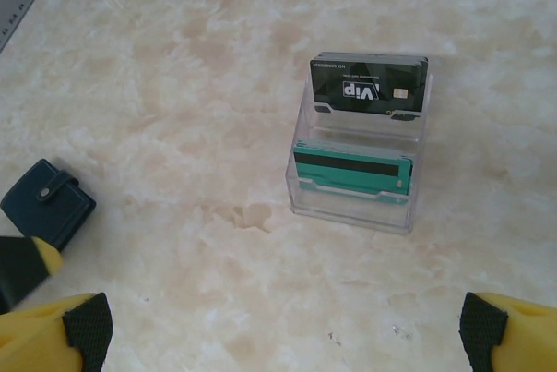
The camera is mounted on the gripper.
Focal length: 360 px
Moving the wallet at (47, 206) over to the silvery-grey VIP credit card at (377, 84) requires a horizontal shift in the frame to the right.
Along the image's vertical axis, the wallet is displaced from the silvery-grey VIP credit card in this direction: down.
